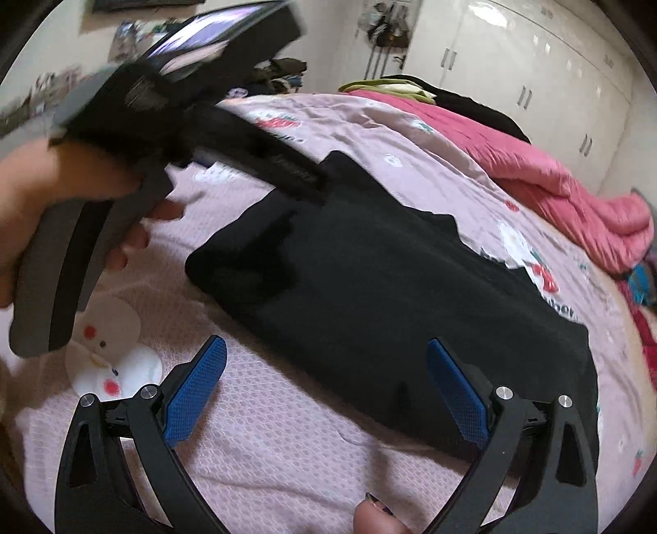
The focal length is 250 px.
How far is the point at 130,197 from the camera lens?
85 millimetres

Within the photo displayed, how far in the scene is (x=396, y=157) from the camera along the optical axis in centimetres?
43.4

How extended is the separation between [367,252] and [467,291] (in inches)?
3.92

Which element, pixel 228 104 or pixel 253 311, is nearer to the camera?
pixel 253 311

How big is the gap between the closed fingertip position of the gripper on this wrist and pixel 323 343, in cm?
1.8

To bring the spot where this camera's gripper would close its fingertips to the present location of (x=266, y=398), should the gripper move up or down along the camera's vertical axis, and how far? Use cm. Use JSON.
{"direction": "down", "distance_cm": 3.5}

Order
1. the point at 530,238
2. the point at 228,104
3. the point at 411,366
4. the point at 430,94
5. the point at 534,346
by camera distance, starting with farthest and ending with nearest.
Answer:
the point at 430,94, the point at 228,104, the point at 530,238, the point at 534,346, the point at 411,366

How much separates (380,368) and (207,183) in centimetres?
25.2

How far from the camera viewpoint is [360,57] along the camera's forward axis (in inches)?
91.14

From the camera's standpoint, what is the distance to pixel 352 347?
14.8 centimetres

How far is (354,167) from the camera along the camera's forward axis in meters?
0.264

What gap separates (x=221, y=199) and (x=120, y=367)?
0.609 ft

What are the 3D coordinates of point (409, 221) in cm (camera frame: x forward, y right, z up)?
(26.7, 9.2, 5.4)

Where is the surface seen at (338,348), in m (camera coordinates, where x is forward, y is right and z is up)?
(0.145, 0.007, -0.047)

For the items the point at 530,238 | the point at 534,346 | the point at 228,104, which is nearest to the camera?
the point at 534,346

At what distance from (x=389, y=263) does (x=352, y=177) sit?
4.62 inches

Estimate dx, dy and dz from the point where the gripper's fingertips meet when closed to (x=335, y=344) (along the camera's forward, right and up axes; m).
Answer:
(0.017, 0.004, -0.009)

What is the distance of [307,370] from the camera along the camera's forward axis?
134 mm

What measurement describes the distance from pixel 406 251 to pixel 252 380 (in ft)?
0.535

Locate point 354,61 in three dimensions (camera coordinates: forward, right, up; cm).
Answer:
(239.7, 35.3, 265.7)

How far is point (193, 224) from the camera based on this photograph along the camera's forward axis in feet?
0.659

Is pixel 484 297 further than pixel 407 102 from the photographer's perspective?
No

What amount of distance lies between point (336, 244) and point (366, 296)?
5.1 cm

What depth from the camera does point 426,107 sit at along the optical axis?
705 mm

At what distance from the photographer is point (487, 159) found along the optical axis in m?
0.562

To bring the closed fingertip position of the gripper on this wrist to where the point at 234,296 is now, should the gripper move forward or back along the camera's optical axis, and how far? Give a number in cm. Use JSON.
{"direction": "forward", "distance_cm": 2.1}

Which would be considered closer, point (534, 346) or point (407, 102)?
point (534, 346)
